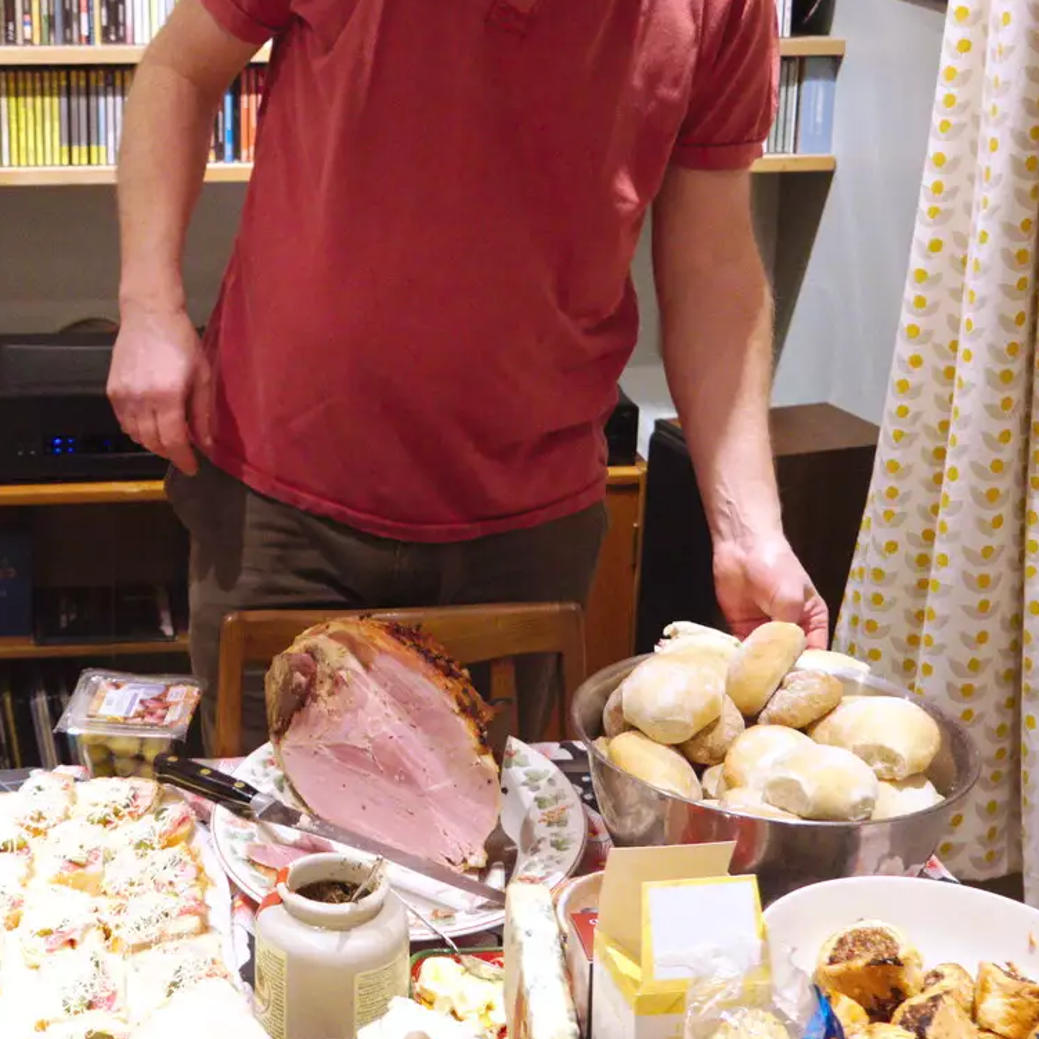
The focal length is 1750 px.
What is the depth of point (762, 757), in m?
1.081
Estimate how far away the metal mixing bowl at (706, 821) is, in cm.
106.1
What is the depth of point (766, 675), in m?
1.162
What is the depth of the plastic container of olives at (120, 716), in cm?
133.8
